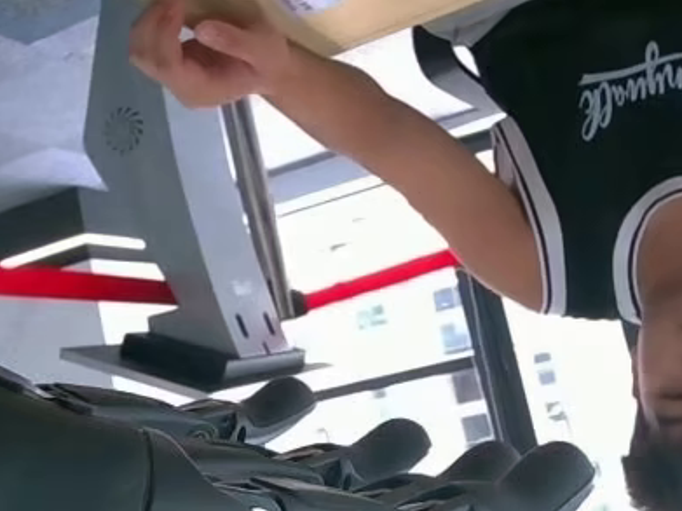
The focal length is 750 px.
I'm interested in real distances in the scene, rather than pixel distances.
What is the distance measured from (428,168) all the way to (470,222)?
9.9 cm

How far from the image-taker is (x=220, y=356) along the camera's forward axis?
53.13 inches

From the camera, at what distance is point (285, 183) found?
158.73 inches

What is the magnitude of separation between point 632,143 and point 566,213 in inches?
4.48

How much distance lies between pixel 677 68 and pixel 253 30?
54.1cm

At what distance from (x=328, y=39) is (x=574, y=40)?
0.362m

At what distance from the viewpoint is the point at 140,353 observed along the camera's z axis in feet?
4.479

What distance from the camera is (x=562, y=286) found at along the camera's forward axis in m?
0.914

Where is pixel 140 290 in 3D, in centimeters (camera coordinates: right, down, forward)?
(-35.2, 6.3, 135.3)

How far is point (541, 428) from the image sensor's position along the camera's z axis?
3637mm

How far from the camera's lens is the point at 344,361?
4.135 m

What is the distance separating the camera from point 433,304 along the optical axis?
3.981 meters

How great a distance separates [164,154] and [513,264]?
795 millimetres

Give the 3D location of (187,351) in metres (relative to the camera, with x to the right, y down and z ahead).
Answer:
(-0.273, 0.174, 1.370)

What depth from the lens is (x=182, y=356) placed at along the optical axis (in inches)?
53.20

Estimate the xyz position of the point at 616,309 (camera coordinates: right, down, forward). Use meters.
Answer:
(0.346, 0.068, 0.915)

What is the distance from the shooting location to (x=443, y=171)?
85.1cm

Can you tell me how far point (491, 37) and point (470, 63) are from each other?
0.240 feet
